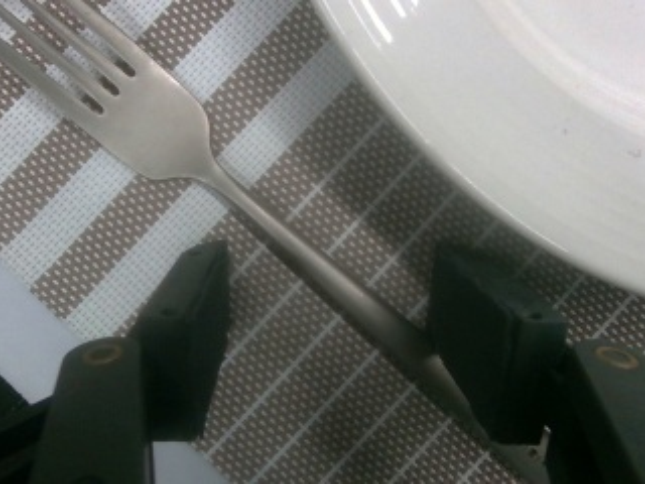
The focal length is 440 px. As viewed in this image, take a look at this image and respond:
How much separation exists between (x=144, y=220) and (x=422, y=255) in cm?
6.9

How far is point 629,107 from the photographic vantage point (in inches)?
3.88

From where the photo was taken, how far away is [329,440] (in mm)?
110

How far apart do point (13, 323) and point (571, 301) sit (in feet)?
0.460

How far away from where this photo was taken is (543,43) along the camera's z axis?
9.8 centimetres

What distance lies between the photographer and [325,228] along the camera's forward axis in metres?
0.109

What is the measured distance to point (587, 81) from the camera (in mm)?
100

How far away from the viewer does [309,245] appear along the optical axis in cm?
10.7

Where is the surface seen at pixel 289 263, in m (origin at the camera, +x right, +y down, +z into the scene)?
(-0.008, 0.005, 0.108)

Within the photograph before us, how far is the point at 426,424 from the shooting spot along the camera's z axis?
112 mm

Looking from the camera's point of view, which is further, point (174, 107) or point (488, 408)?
point (174, 107)

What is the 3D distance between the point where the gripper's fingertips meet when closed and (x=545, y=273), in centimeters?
5.5

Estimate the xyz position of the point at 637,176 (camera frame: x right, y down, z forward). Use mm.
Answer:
(56, -12, 82)

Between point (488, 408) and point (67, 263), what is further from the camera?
point (67, 263)

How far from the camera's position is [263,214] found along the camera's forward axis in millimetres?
106

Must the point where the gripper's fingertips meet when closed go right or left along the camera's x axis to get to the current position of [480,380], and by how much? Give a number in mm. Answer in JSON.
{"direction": "right", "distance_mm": 26}

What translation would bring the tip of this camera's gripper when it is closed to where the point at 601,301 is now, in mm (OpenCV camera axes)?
(69, 8, 1)

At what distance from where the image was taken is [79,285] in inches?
4.12

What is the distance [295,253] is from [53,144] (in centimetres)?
6.5

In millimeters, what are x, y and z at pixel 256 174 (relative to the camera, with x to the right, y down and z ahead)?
(-16, -17, 107)

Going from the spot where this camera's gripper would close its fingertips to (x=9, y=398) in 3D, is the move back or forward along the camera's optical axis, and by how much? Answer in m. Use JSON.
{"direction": "forward", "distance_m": 0.141}

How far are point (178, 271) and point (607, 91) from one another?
0.327ft

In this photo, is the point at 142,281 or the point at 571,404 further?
the point at 142,281

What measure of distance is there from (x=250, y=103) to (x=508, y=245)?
7.3 cm
